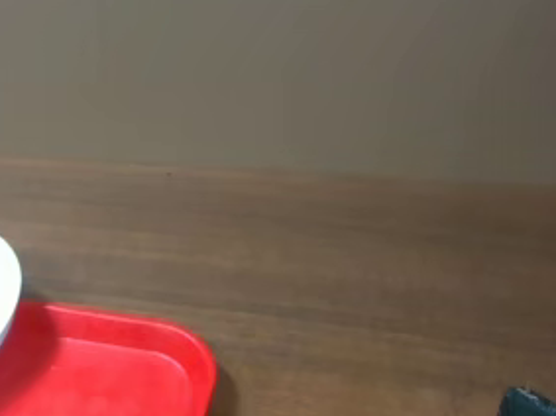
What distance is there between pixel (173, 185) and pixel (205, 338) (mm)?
It's about 224 mm.

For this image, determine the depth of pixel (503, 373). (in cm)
Roughly 39 cm.

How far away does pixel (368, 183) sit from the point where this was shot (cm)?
Looks like 61 cm.

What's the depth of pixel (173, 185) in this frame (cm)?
It's roughly 59 cm from the lens.

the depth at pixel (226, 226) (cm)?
Roughly 52 cm from the viewpoint.

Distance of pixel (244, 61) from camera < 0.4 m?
No

